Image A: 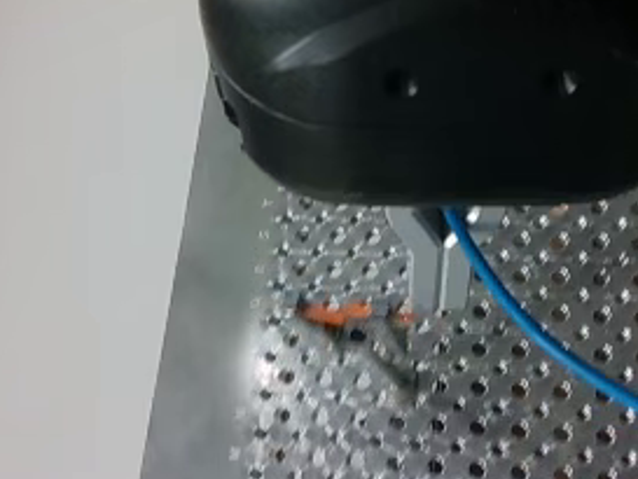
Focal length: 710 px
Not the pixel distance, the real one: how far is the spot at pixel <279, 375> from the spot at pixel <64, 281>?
0.142 m
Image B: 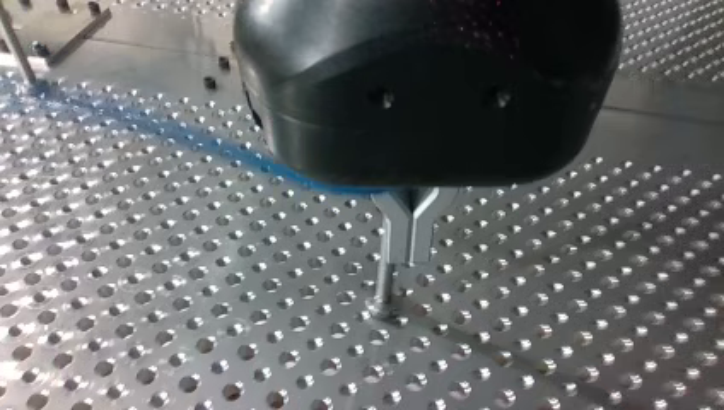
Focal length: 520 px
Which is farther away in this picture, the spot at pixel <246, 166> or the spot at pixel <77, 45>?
the spot at pixel <77, 45>
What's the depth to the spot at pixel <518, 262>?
0.294 m
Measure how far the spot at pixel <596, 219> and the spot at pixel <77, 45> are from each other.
0.423 m
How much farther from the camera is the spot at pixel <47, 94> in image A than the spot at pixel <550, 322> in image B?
0.207 m
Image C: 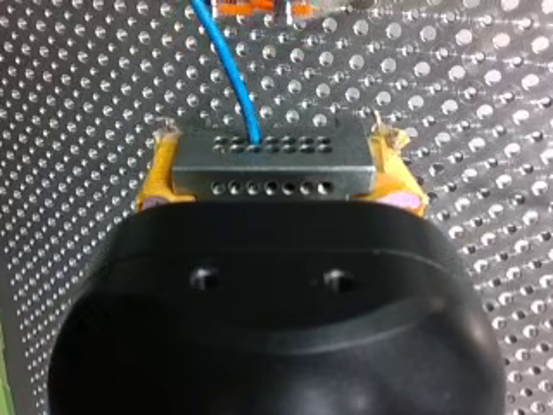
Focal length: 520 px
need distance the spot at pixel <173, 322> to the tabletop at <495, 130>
0.296 m
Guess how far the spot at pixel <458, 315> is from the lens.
0.078 m
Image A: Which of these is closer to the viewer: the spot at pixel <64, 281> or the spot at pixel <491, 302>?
the spot at pixel <491, 302>
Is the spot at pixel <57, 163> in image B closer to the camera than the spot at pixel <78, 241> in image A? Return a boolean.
true
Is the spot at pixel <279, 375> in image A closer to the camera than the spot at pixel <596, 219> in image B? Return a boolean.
false
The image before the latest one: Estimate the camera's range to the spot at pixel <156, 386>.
0.232 m
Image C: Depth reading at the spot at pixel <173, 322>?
0.071 m
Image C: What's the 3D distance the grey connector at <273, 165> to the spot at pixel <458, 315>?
0.058 m
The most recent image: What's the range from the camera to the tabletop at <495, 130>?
0.321 m
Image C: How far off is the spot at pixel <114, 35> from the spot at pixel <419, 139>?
0.238 m
